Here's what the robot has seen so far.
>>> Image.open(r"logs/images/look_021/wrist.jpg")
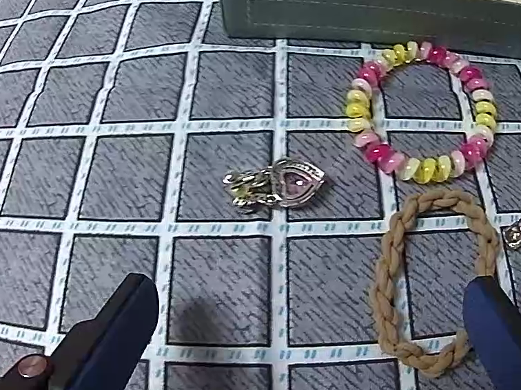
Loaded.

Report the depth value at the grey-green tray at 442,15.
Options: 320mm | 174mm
174mm
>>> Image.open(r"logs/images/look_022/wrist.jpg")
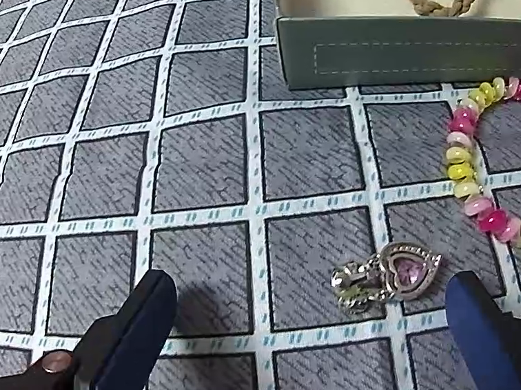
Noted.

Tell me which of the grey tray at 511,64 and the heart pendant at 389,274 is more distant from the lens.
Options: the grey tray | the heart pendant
the grey tray
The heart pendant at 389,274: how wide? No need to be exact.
16mm
